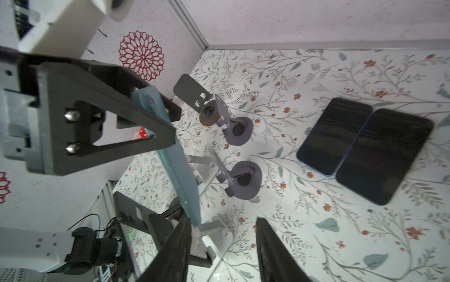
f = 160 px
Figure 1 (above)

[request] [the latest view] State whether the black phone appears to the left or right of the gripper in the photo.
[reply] Right
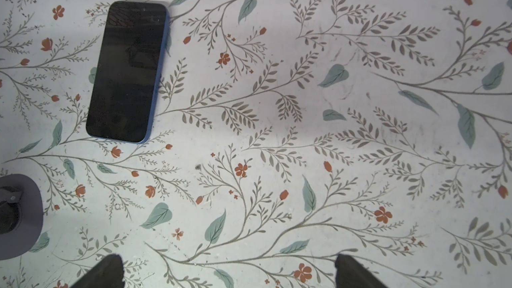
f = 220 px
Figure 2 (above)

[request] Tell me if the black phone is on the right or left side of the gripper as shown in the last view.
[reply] Left
